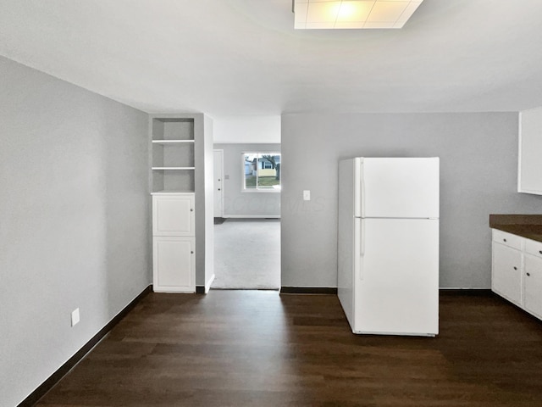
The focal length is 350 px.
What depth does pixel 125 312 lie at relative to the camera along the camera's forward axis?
3.69m

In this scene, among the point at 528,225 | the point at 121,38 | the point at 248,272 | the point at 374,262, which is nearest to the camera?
the point at 121,38

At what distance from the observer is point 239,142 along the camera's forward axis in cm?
1004

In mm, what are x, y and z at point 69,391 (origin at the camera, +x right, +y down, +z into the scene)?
(-1390, 1297, 2426)

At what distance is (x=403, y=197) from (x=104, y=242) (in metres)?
2.76

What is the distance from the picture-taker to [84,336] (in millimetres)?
2916

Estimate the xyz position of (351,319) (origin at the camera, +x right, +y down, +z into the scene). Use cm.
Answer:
(77, 111, 338)

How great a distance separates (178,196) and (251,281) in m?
1.51

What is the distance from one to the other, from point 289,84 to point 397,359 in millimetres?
2359

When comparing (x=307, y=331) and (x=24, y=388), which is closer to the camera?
(x=24, y=388)

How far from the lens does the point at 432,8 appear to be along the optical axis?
148 cm

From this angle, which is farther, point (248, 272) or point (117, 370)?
point (248, 272)

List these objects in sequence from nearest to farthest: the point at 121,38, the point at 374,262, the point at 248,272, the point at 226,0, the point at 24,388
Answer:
the point at 226,0, the point at 121,38, the point at 24,388, the point at 374,262, the point at 248,272

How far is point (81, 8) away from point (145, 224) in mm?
3047

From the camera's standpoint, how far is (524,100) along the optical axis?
3.40 m

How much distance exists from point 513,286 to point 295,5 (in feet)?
12.6

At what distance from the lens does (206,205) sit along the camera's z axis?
14.2 feet

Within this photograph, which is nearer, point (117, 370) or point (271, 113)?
point (117, 370)

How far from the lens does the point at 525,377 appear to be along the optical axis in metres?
2.56

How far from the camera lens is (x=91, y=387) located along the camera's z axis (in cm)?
247

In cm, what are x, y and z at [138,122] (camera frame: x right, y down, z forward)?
(-151, -92, 399)

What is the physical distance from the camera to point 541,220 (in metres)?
4.08

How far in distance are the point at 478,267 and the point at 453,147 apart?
1456 mm
